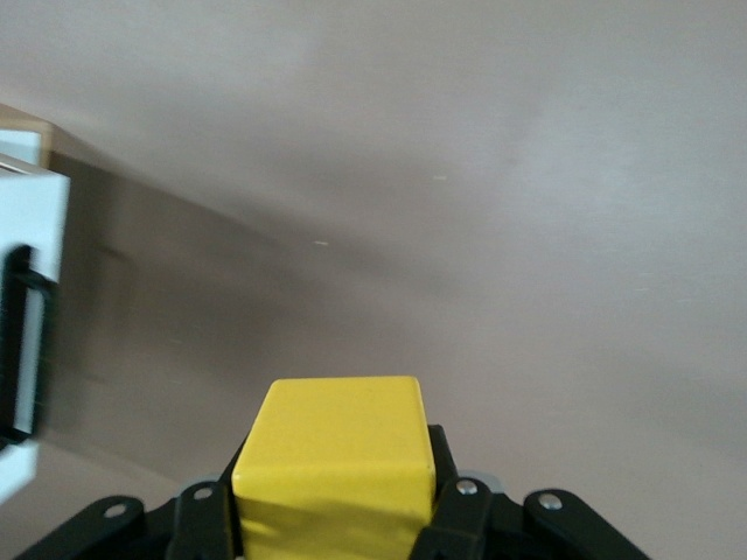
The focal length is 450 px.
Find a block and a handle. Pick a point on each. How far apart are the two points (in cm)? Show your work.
Block: at (333, 478), depth ≈ 10.8 cm
Handle: at (21, 280), depth ≈ 34.0 cm
Gap across the image ≈ 26.4 cm
Depth gap = 34.0 - 10.8 = 23.2 cm
Total distance = √(gap across the image² + depth gap²) = √(26.4² + 23.2²) = 35.1 cm
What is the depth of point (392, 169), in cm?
43.5
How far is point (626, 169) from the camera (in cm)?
39.8
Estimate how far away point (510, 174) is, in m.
0.417
